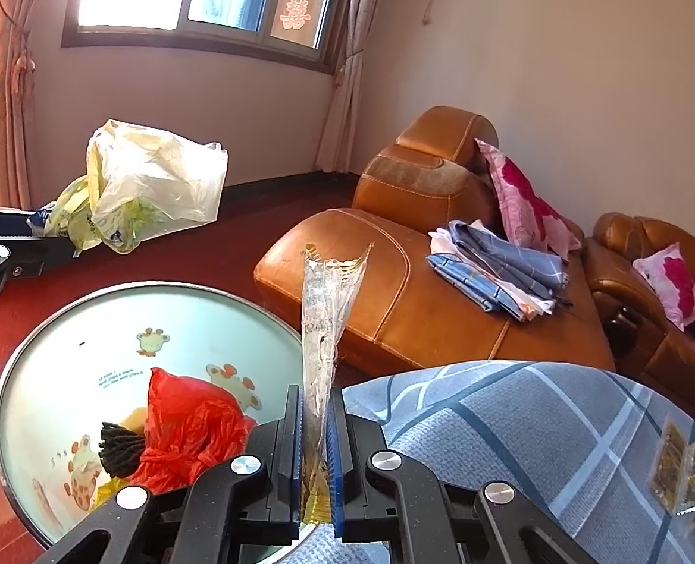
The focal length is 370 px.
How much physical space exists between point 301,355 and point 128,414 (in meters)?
0.18

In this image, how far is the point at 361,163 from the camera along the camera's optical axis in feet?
8.96

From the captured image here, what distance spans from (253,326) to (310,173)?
2.43 meters

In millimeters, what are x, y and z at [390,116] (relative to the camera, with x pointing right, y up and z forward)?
(339, 1221, 2509)

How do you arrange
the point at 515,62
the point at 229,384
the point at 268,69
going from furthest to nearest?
the point at 515,62, the point at 268,69, the point at 229,384

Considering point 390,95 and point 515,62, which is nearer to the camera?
point 515,62

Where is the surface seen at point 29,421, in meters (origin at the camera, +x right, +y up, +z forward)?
(-0.203, -0.089, 0.157)

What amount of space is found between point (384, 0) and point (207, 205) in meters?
2.97

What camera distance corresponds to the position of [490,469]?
179mm

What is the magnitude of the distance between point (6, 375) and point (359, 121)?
9.175ft

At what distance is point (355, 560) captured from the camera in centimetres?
12.0

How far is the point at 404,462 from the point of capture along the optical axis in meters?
0.08

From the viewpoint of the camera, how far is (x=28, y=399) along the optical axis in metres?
0.16

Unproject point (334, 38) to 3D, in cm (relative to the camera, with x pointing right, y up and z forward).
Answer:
(-4.1, 165.9, 210.7)

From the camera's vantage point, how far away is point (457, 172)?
1.20 meters

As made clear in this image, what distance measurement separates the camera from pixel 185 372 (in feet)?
0.97

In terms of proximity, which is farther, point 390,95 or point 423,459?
point 390,95

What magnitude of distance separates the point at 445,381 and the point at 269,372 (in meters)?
0.16

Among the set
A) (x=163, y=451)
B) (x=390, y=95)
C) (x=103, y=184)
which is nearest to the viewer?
(x=103, y=184)

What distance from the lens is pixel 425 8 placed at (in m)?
2.08

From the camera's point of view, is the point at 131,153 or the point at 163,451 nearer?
the point at 131,153

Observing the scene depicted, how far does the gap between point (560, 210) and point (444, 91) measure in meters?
1.13

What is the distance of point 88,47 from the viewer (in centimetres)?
87.7
